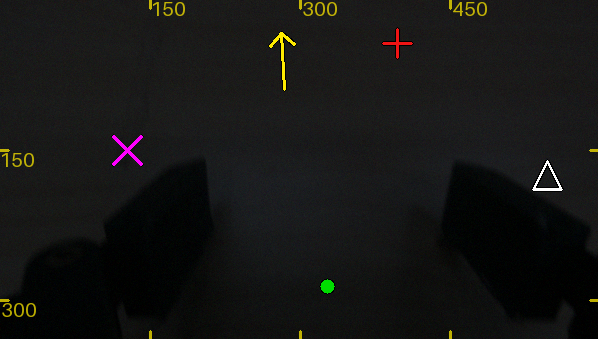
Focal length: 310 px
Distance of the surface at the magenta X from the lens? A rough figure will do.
6 inches
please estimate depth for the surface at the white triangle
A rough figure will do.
6 inches
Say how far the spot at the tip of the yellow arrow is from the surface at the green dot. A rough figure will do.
6 inches
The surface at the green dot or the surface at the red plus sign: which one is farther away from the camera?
the surface at the red plus sign
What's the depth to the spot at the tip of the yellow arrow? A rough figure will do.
7 inches
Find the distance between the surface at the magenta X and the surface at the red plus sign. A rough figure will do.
6 inches
